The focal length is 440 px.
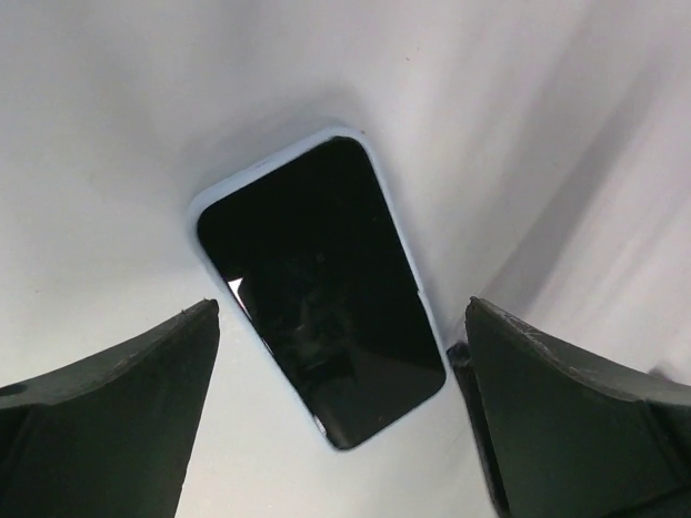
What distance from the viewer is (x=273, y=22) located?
142 millimetres

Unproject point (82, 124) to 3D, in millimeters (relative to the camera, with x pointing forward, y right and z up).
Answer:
(135, -82, 42)

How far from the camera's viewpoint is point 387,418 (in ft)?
0.741

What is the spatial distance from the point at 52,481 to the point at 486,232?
0.620ft

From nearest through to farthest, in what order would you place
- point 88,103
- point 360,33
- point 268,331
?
point 88,103, point 360,33, point 268,331

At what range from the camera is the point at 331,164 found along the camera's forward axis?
16.4 cm

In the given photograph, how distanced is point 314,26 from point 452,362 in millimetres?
162

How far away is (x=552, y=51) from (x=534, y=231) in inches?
3.29

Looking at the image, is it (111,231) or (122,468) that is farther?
(111,231)

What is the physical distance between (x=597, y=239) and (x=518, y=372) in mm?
171

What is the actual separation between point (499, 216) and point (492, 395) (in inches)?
4.27

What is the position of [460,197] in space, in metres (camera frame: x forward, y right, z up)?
(0.197, 0.052, 0.028)

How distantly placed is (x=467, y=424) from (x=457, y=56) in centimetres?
20.7

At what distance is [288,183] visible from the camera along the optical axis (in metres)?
0.161

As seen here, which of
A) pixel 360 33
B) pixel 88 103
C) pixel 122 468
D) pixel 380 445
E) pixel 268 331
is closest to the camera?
pixel 122 468

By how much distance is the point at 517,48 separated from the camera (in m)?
0.177

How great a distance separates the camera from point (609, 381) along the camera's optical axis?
0.080 m

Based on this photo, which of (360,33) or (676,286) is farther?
(676,286)

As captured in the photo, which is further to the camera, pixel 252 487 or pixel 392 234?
pixel 252 487

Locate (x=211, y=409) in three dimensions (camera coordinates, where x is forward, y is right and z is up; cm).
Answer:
(19.3, -6.0, -6.7)

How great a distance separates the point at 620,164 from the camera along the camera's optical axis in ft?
0.735

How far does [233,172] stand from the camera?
0.515ft

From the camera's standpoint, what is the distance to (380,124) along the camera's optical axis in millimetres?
169
